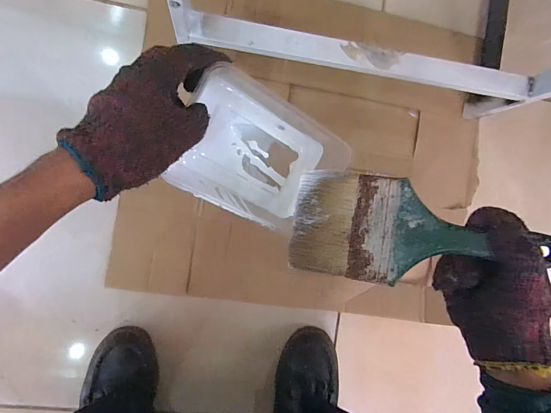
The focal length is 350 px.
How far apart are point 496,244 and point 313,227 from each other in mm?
151

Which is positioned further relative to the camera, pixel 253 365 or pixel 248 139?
pixel 253 365

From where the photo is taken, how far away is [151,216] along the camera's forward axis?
1.742 ft

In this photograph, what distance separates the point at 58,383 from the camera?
515 mm

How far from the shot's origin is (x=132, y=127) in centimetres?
24.4

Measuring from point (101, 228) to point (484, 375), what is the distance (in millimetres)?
503

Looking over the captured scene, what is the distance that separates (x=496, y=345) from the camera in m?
0.291

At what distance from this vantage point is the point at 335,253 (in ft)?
1.051

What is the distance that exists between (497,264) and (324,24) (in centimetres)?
44.7

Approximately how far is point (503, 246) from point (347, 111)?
0.352m

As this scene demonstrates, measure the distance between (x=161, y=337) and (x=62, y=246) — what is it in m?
0.197

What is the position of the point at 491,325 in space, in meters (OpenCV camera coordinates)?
(0.180, 0.099, 0.292)

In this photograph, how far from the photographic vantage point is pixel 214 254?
1.804 feet

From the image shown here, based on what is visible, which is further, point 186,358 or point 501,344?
point 186,358

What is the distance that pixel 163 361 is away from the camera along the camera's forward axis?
1.755ft

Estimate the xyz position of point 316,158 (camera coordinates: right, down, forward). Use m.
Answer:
(0.048, -0.055, 0.405)

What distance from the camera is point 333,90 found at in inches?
22.41

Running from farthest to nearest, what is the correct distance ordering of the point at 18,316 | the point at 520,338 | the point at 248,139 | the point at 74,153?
the point at 18,316 > the point at 248,139 > the point at 520,338 > the point at 74,153

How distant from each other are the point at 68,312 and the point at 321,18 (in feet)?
1.945

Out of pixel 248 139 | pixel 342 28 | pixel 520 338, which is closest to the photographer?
pixel 520 338

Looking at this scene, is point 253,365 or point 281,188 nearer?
point 281,188

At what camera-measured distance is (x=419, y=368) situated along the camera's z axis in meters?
0.585

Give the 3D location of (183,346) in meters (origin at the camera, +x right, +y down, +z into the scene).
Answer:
(-0.141, 0.215, 0.539)
